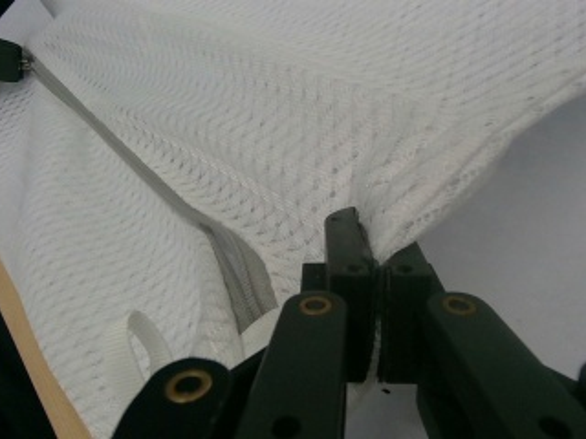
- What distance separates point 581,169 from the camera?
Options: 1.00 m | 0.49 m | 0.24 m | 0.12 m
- 0.12 m
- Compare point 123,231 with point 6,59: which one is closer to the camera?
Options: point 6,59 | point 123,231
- point 123,231
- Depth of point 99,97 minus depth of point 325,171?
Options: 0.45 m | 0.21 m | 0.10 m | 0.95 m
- 0.10 m
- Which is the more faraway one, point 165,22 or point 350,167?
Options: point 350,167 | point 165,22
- point 165,22
